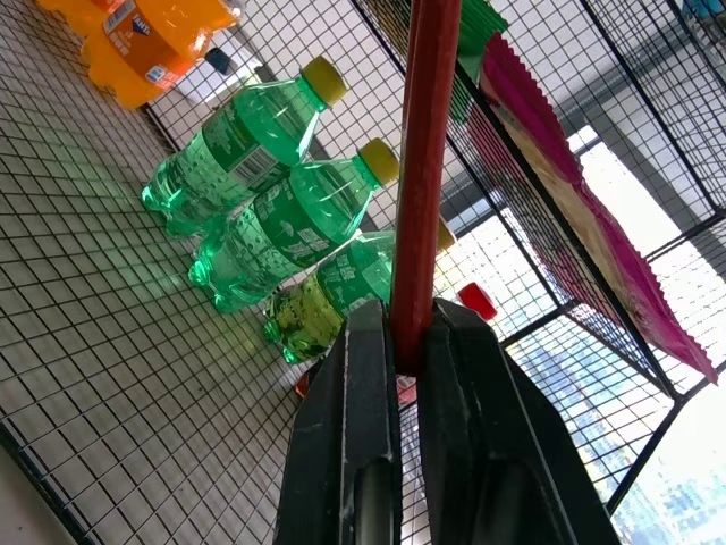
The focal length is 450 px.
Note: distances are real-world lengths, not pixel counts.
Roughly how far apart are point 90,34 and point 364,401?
1.331ft

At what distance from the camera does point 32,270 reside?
211 millimetres

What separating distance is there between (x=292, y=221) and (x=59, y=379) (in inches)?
6.05

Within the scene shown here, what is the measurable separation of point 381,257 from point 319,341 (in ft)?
0.262

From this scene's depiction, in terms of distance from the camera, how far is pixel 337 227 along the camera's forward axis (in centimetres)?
29.6

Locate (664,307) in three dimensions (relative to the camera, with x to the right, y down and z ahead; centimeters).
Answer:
(13.9, 1.6, 20.1)

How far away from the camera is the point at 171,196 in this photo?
324 millimetres

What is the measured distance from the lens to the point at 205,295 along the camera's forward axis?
324 mm

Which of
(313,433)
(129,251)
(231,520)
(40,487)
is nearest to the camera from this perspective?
(313,433)

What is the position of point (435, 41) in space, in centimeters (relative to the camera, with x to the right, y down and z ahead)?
(1.4, -4.1, 8.0)

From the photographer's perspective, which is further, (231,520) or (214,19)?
(214,19)

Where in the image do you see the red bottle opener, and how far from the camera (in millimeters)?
[425,170], 83 millimeters

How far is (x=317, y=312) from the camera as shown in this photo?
1.095 ft

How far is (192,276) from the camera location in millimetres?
319

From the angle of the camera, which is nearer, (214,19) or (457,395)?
(457,395)

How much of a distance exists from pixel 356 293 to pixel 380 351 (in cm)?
24.6

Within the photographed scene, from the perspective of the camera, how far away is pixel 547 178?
0.203 m

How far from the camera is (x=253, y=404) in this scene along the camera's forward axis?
0.288 metres
